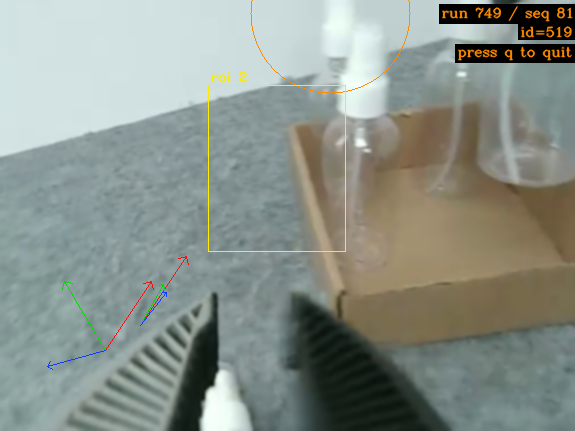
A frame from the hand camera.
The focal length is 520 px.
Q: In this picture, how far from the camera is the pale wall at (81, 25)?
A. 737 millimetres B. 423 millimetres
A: B
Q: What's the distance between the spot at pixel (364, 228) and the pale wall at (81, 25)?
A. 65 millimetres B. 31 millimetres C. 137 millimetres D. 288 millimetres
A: D
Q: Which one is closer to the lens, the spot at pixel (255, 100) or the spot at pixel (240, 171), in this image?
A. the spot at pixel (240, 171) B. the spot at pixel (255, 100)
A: A
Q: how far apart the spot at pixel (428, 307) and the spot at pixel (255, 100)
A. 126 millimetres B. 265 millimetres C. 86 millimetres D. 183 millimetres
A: B
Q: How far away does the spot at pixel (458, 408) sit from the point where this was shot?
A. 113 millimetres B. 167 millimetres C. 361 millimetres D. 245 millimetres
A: D
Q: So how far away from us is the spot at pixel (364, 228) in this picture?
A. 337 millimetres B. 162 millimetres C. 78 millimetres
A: A
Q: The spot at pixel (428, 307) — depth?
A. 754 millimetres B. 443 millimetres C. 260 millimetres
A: C
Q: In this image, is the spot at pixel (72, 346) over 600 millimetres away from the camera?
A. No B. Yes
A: A
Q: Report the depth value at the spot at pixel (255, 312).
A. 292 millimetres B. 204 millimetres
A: A
